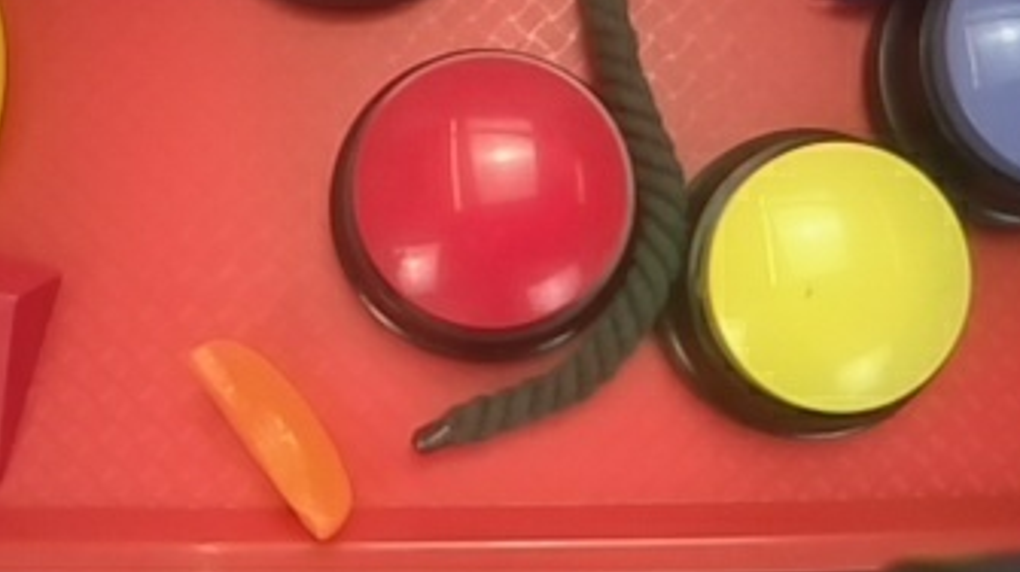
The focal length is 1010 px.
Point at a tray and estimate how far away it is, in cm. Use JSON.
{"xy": [531, 518], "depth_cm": 28.6}
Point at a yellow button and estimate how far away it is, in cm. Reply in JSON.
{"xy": [826, 275], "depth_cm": 26.0}
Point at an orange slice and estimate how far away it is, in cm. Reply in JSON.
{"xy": [278, 433], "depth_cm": 26.3}
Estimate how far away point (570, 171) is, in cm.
25.5
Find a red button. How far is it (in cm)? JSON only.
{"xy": [485, 193], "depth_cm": 25.4}
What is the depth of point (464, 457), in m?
0.288
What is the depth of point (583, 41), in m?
0.293
